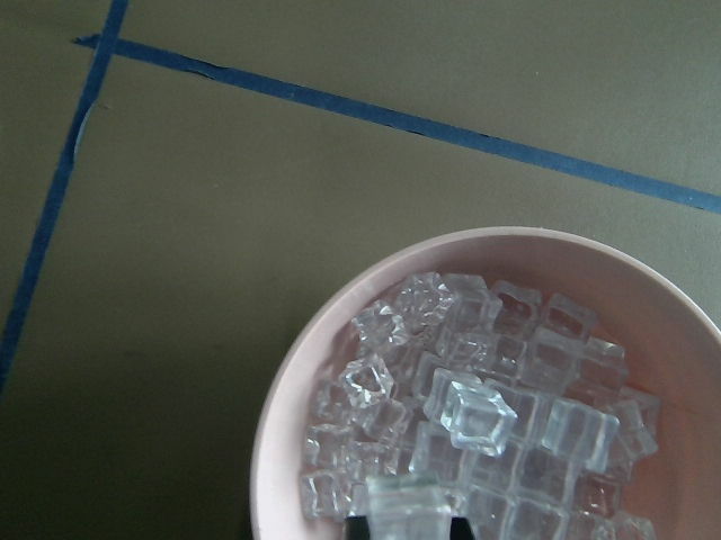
So how far away from us is the surface at (249, 353) in this picture?
298mm
What's farther from the viewpoint: the surface at (386, 356) or the surface at (178, 303)?
The surface at (178, 303)
Calculate the distance from the surface at (178, 303) to the surface at (531, 423).
200mm
In the actual world, the surface at (415, 195) is how far from the surface at (386, 356)?
104mm
quick q: the surface at (415, 195) under 200mm from the cam?
No
How far off is the surface at (509, 453) from whoever took this picture?
237mm
What's the straight distance from the surface at (180, 234) over to the surface at (249, 353)?
80mm
